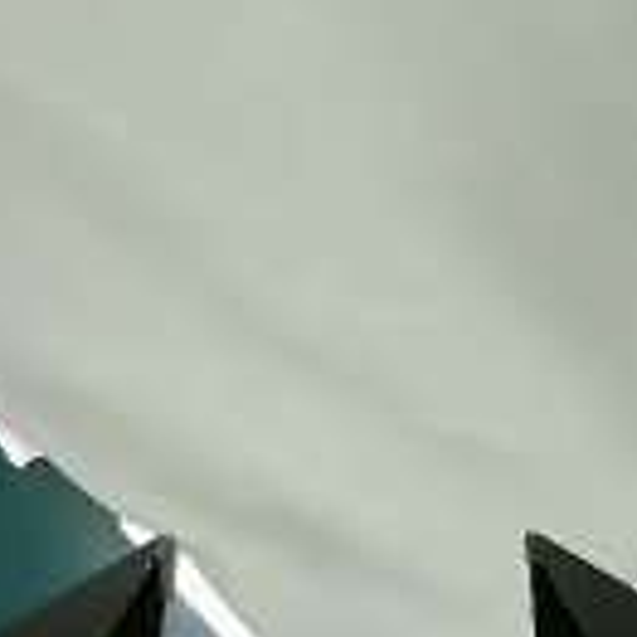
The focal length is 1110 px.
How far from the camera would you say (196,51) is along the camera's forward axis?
30.3cm

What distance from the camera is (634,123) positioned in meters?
0.286

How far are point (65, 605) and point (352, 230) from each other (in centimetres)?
17.8

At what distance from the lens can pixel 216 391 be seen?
0.309 m

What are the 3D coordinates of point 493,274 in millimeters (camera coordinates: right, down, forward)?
(46, -11, 294)

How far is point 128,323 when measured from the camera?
0.313 meters

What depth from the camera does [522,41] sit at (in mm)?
289

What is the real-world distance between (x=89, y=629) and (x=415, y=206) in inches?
7.35

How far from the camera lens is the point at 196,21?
303 millimetres

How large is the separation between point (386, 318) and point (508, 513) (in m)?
0.062

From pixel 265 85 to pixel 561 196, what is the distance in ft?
0.273

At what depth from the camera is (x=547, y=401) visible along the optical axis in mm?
294

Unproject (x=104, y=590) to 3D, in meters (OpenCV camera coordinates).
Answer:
(-0.028, 0.035, 0.142)

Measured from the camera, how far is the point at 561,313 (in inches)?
11.48

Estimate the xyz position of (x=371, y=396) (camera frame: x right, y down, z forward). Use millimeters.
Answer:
(14, 21, 302)

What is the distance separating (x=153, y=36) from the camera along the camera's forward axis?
30.5cm

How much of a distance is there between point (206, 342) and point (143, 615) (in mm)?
166

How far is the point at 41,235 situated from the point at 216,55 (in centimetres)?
7.0
